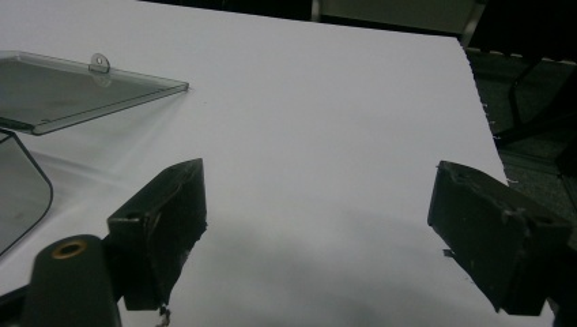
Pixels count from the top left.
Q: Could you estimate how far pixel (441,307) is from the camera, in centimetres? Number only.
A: 12.6
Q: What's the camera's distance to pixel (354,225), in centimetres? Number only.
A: 15.5
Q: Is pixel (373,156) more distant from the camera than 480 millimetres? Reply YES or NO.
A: NO
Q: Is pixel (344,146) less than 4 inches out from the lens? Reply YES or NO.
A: NO
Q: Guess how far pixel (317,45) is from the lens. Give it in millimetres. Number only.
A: 322
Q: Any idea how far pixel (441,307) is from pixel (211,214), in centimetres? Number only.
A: 11.6
